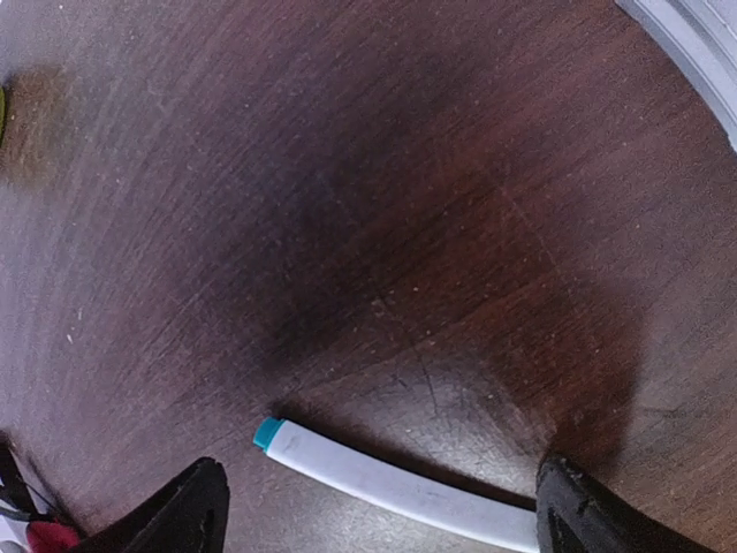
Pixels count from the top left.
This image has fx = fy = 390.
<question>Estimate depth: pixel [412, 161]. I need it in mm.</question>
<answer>93 mm.</answer>
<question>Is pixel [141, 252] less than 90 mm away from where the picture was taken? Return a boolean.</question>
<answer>False</answer>
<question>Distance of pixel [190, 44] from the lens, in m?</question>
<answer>0.109 m.</answer>
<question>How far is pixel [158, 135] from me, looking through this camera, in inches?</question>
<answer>4.7 in.</answer>
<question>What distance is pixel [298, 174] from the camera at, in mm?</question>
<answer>103 mm.</answer>
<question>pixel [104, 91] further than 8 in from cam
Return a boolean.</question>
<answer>False</answer>
